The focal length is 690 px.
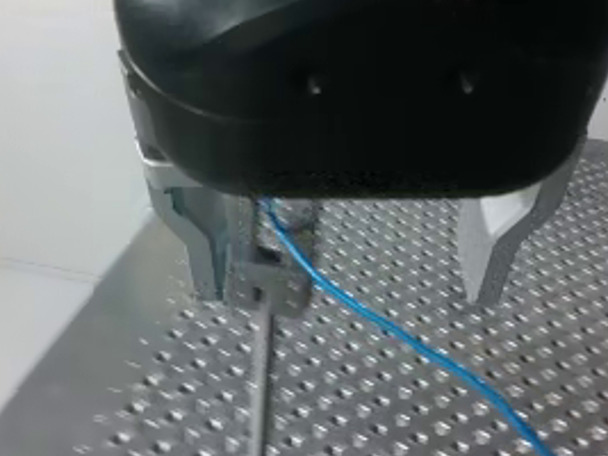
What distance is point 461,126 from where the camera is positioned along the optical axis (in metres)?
0.086

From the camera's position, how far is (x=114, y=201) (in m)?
1.483

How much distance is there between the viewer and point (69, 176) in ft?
4.834

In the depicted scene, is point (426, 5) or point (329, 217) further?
point (329, 217)

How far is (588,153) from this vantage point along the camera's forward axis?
692mm

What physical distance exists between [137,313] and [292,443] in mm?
130

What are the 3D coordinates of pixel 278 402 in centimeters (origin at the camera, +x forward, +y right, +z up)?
(35.8, -1.3, -9.1)

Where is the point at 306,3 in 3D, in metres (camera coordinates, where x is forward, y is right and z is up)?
(0.074, 0.000, 0.024)

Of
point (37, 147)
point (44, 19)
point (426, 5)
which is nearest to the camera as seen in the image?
point (426, 5)

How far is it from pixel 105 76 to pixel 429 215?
974 mm

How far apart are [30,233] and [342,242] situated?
124.2 centimetres

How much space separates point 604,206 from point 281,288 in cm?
43.7

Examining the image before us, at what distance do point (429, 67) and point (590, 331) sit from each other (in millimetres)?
403

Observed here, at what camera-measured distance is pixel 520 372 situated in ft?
1.300

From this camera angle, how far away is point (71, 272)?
1598 millimetres

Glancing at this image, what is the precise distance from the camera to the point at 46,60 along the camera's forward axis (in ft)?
4.428

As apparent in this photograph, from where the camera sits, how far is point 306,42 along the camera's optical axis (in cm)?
7.7

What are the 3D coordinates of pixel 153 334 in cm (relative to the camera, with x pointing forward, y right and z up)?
(39.5, -8.6, -6.1)

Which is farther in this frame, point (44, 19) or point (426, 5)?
point (44, 19)

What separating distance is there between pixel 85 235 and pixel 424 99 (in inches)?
60.64

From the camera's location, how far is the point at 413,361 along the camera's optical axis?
0.395 m

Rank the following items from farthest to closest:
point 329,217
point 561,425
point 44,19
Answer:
point 44,19 → point 329,217 → point 561,425

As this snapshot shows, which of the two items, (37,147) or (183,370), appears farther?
(37,147)
